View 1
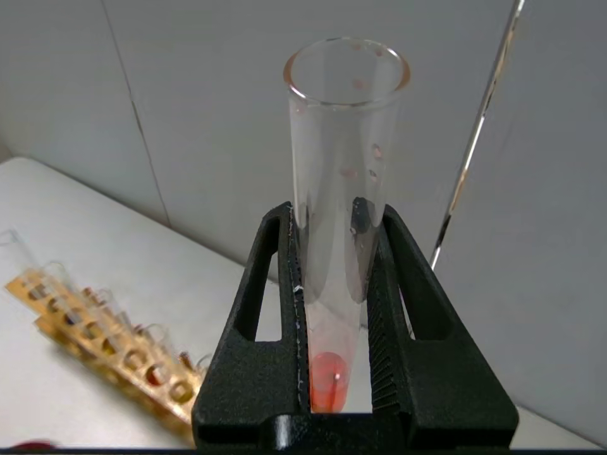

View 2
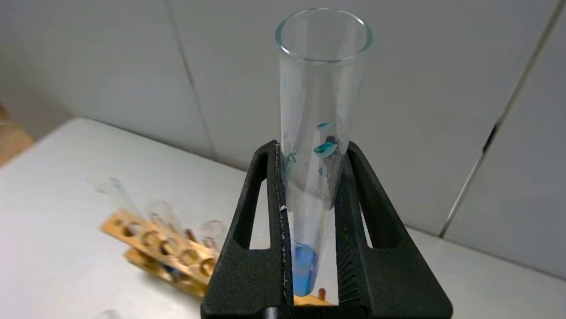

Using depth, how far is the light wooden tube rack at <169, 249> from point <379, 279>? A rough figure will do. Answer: 34cm
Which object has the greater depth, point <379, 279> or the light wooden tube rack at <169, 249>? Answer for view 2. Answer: the light wooden tube rack at <169, 249>
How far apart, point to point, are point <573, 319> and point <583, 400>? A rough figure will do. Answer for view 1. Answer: 11cm
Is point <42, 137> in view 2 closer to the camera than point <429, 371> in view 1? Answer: no
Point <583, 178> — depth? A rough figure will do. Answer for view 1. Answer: 27cm
